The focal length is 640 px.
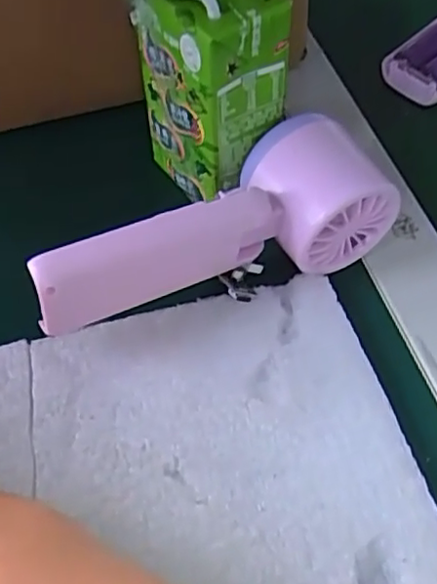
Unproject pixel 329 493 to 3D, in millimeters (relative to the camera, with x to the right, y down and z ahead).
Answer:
(42, 76, 242)

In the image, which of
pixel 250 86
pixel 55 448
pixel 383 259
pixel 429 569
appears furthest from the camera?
pixel 383 259

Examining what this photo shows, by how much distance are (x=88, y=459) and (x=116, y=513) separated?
0.081ft

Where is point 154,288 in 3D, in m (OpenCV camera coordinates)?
(-0.027, -0.001, 0.273)

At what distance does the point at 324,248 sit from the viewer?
289 mm

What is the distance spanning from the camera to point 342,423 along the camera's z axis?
0.258m

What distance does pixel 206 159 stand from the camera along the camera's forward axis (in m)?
0.301

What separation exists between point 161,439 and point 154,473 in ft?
0.046

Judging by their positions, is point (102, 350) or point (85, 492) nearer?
point (85, 492)

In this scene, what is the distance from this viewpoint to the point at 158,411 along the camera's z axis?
0.860 ft

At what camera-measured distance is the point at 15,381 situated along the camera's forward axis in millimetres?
273

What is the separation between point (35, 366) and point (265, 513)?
11.7 cm

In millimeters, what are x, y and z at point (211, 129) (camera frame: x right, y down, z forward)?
(-3, -71, 284)

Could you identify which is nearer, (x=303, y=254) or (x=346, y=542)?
(x=346, y=542)

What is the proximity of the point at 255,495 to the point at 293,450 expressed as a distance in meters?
0.024

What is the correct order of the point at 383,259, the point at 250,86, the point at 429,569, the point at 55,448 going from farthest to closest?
the point at 383,259, the point at 250,86, the point at 55,448, the point at 429,569

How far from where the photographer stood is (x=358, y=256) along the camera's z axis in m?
0.314

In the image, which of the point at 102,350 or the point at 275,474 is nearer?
the point at 275,474

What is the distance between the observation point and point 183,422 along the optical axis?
0.852ft

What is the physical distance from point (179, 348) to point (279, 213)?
7.4 centimetres

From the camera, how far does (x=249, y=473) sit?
0.247m

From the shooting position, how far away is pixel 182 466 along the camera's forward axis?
25.0cm

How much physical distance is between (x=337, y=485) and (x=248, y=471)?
0.034 metres
